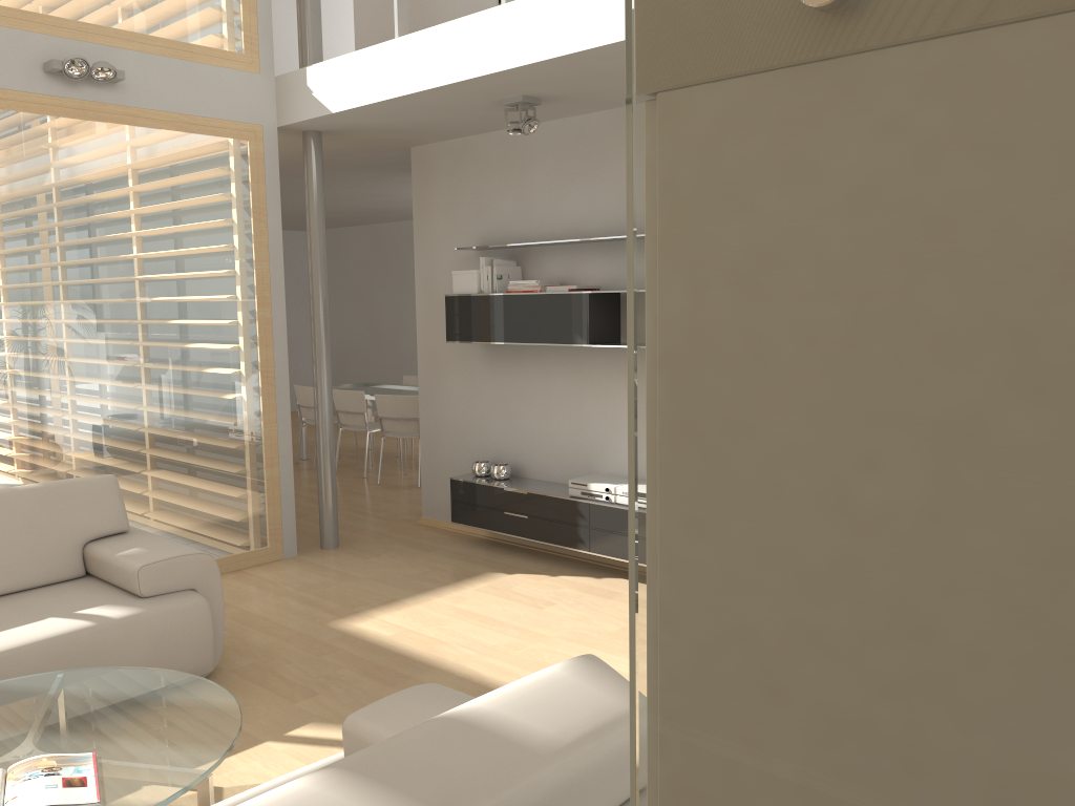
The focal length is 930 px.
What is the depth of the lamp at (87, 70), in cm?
479.9
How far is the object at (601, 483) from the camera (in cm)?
546.4
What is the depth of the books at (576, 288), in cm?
546.7
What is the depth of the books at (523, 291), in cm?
566.3
